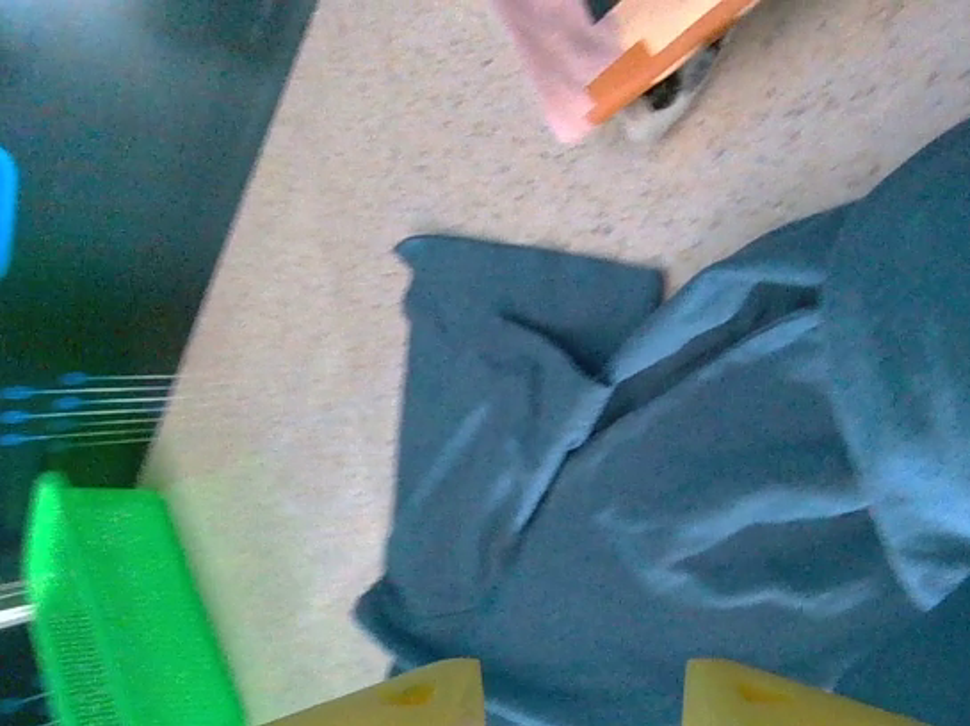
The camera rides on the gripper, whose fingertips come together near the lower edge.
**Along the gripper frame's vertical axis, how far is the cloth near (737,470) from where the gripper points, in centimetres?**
5.1 cm down

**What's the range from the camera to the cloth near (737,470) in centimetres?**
25.2 cm

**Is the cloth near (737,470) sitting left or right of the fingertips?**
Right

